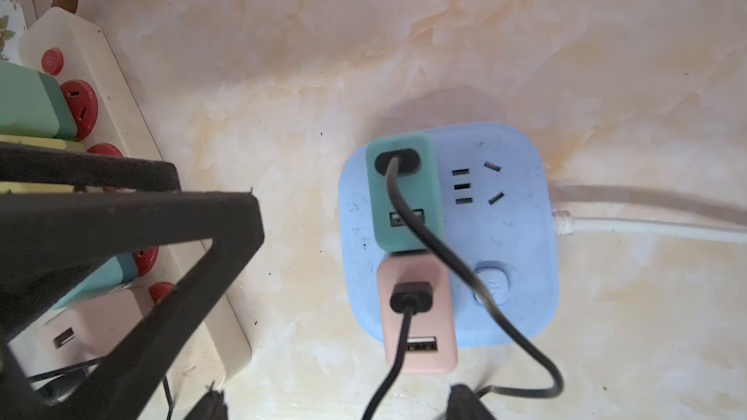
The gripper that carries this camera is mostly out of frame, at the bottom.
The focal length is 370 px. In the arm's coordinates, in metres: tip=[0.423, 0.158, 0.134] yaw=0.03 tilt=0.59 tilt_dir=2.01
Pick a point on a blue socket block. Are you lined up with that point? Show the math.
Blue socket block: at (508, 225)
Where the gripper would land: (387, 325)
Offset right in the image ≈ 0.056 m
Offset up in the image ≈ 0.046 m
Image right, in the arm's axes = (cos(yaw), sin(yaw)) = (cos(0.03), sin(0.03)) = (1.000, 0.030)
Image up, in the arm's axes = (-sin(yaw), cos(yaw)) = (-0.030, 1.000)
Move = offset right * image right + offset up * image up = 0.056 * (1.000, 0.030) + 0.046 * (-0.030, 1.000) = (0.055, 0.048) m
New position = tip + move = (0.423, 0.158) + (0.055, 0.048) = (0.478, 0.206) m
Distance to move = sqrt(0.055^2 + 0.048^2) = 0.073 m
Lined up (within 0.02 m)? 0.073 >= 0.02, so no
